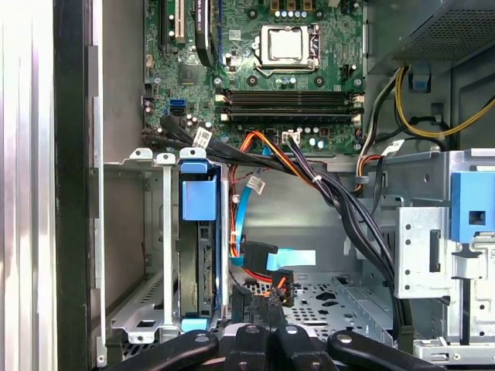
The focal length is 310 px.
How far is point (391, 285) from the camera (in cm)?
22.6
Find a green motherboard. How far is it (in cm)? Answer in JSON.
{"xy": [258, 32], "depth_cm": 34.0}
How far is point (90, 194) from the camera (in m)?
0.19
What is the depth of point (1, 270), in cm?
35.9
